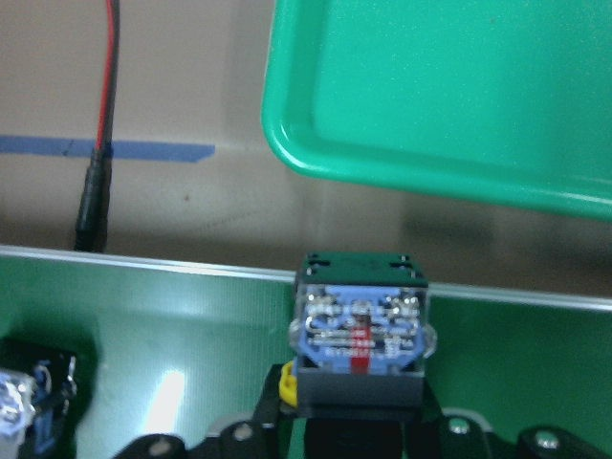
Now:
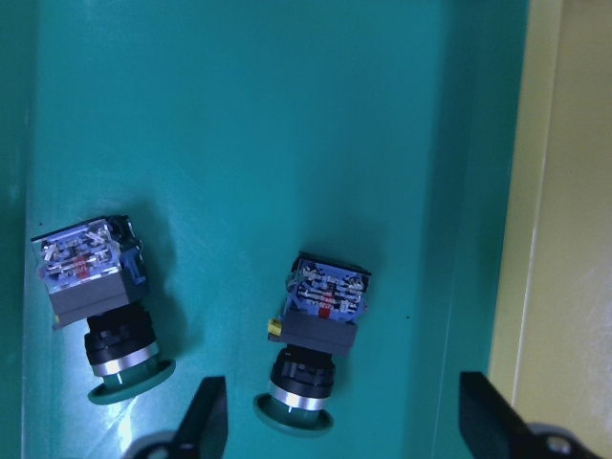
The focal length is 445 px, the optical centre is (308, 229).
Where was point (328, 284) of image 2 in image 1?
moved
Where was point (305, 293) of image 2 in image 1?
moved
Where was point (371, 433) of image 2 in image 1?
out of view
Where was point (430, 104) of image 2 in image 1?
out of view
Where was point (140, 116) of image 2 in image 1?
out of view
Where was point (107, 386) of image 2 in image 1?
out of view
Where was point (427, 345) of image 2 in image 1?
out of view
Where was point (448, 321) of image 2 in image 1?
out of view
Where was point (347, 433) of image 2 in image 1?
out of view
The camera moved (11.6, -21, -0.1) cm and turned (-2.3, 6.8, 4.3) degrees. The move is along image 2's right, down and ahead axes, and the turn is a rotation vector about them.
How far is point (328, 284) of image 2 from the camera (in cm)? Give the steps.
Same point in image 1: it moved, so can't triangulate
Depth ≈ 19.5 cm
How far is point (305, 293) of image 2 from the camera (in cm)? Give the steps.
Same point in image 1: it moved, so can't triangulate
Depth ≈ 19.5 cm
